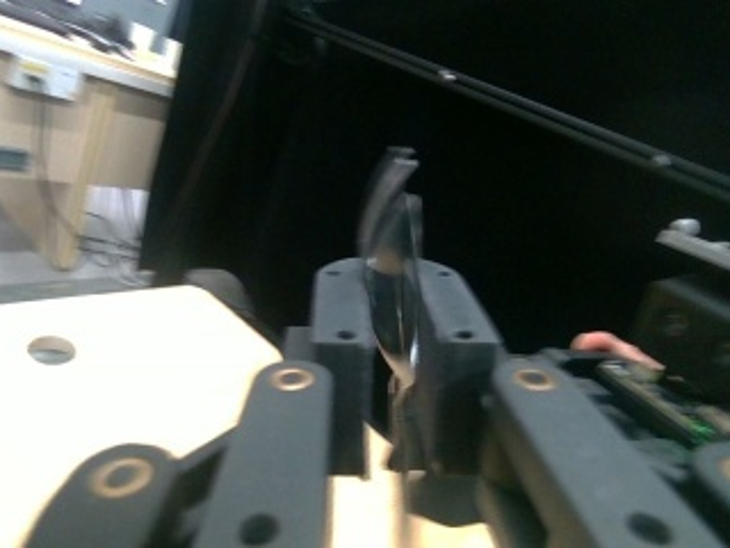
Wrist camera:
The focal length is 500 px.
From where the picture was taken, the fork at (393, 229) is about 0.11 m away.
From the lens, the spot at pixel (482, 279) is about 1.08 m away.
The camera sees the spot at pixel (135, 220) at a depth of 1.86 m.
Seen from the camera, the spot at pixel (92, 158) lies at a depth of 1.49 m.
